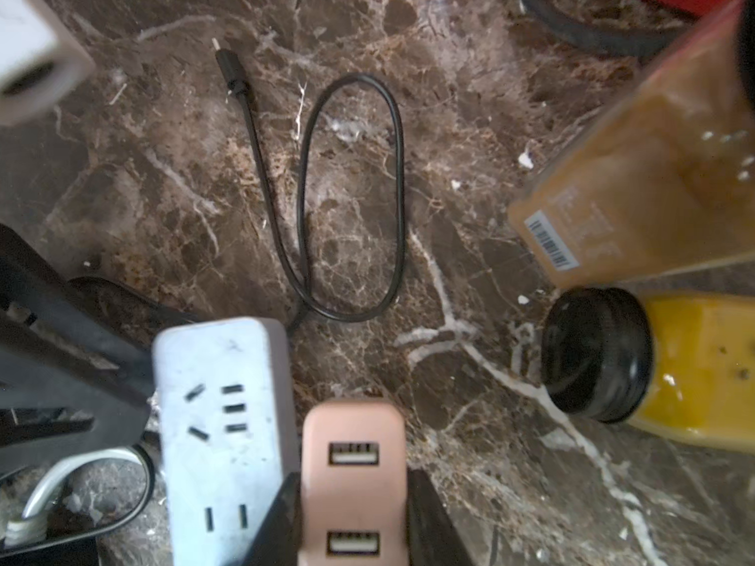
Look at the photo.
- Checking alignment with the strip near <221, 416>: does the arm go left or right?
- Left
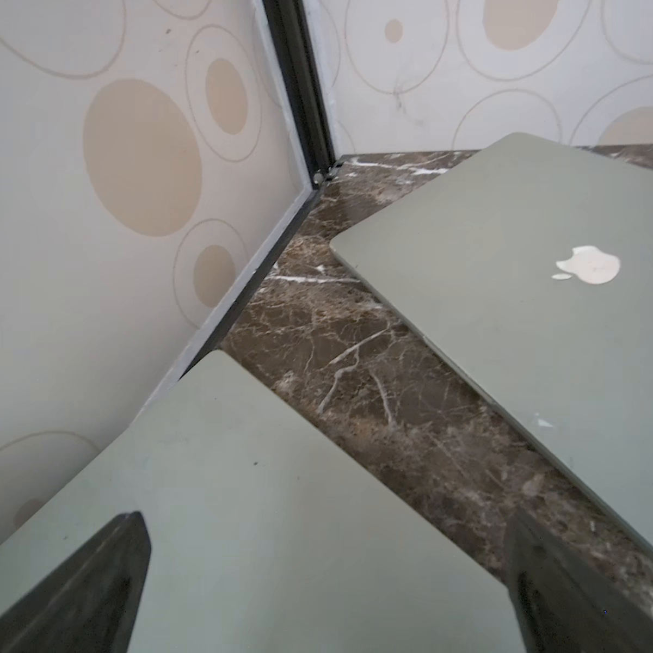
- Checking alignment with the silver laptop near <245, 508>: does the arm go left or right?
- Left
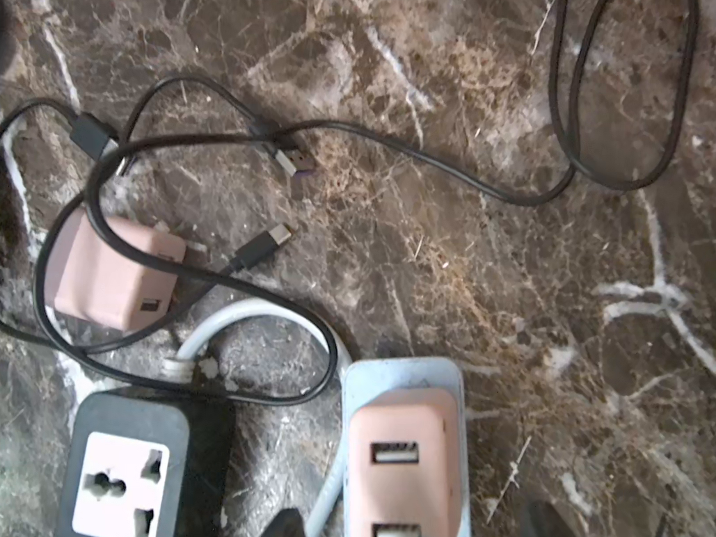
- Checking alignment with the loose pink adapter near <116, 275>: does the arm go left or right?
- Left
